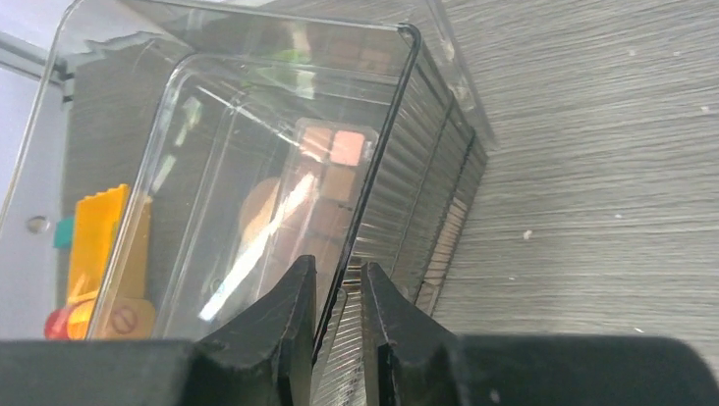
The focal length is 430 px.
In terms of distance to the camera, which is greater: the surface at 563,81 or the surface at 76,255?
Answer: The surface at 76,255.
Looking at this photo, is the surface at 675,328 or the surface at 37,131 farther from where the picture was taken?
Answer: The surface at 37,131.
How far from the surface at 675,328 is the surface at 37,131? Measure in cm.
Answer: 63.6cm.
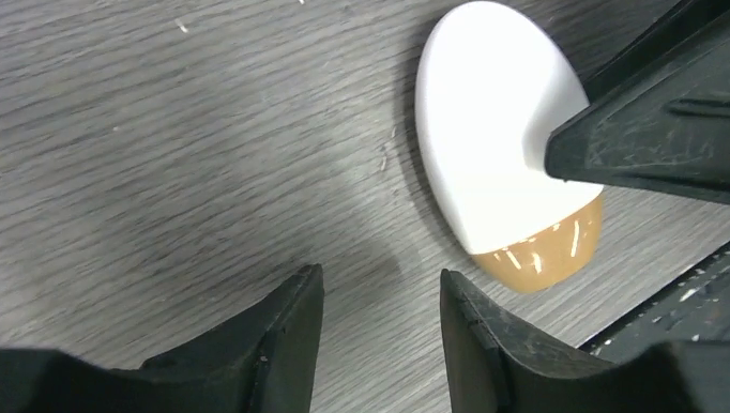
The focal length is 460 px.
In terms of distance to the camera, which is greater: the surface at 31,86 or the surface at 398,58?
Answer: The surface at 398,58.
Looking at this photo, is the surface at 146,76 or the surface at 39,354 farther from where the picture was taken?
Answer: The surface at 146,76.
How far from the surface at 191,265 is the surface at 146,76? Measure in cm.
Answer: 5.4cm.
